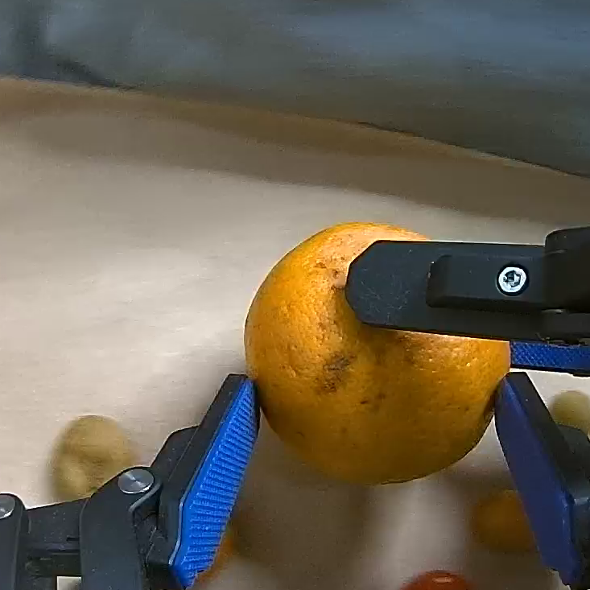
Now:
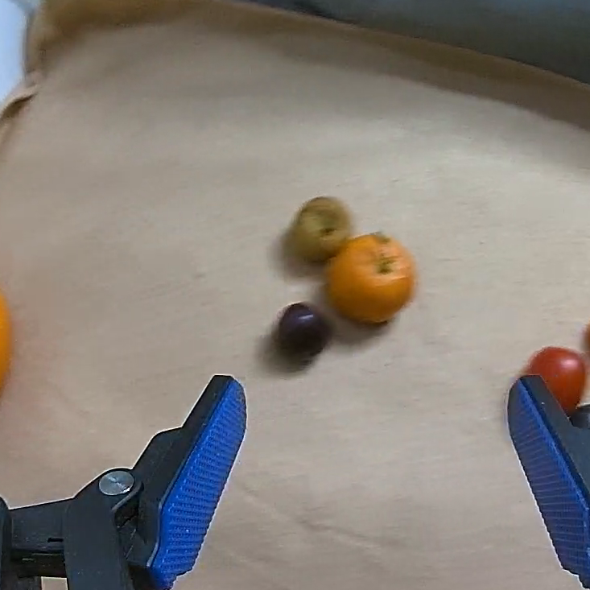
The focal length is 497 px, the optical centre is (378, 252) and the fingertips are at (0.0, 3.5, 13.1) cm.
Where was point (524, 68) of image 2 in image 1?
[383, 136]
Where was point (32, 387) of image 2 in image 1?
out of view
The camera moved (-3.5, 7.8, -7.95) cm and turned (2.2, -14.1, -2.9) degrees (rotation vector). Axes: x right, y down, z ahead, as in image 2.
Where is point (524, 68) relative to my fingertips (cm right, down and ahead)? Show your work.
Same point in image 1: (383, 136)
Lens distortion: too large to triangulate
Depth by eye ~ 30.1 cm
Right of the camera ~ 9.6 cm
Down from the camera ~ -12.1 cm
Offset = (right, down, depth) - fingertips = (9.6, -12.1, 30.1) - (0.0, 3.5, 13.1) = (9.6, -15.6, 17.0) cm
Between the fingers? no
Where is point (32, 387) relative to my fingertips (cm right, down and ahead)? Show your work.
Same point in image 1: out of view, so can't triangulate
Depth by eye ~ 15.7 cm
Right of the camera ~ -13.8 cm
Down from the camera ~ 5.4 cm
Offset = (right, down, depth) - fingertips = (-13.8, 5.4, 15.7) - (0.0, 3.5, 13.1) = (-13.8, 1.9, 2.6) cm
Between the fingers? no
